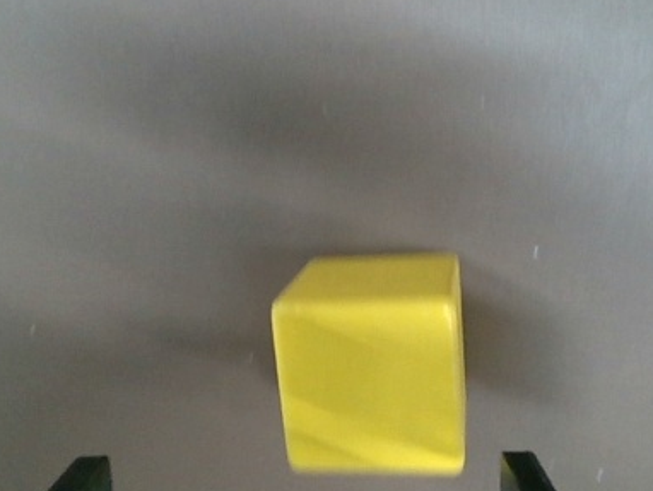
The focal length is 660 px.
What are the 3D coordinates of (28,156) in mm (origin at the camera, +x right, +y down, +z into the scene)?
(-104, -31, 233)

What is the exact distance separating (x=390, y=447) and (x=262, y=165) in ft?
0.317

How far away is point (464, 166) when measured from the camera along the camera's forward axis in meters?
0.202

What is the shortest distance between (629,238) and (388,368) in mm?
87

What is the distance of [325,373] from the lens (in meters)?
0.176

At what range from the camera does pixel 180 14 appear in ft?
0.689

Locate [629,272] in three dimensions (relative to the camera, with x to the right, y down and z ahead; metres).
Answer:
(0.093, 0.008, 0.199)

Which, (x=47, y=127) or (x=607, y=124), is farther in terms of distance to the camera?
(x=47, y=127)

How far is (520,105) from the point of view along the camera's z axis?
194mm

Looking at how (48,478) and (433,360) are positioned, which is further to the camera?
(48,478)

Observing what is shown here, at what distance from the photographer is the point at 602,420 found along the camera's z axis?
211 millimetres

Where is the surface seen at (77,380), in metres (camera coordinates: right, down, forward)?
(-0.092, 0.050, 0.250)

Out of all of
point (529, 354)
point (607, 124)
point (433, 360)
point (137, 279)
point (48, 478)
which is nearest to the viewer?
point (433, 360)

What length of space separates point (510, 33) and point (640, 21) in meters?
0.036

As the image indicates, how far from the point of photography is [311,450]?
0.183m

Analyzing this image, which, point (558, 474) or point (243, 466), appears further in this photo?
point (243, 466)

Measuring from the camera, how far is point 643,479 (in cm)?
21.3

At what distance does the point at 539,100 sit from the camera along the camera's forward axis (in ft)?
0.633

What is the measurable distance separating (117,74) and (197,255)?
0.215 feet

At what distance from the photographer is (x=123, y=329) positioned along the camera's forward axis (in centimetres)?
24.1

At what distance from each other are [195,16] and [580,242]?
139mm

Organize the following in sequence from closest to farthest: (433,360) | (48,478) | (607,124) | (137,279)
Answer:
(433,360)
(607,124)
(137,279)
(48,478)

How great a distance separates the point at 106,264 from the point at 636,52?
0.185 m
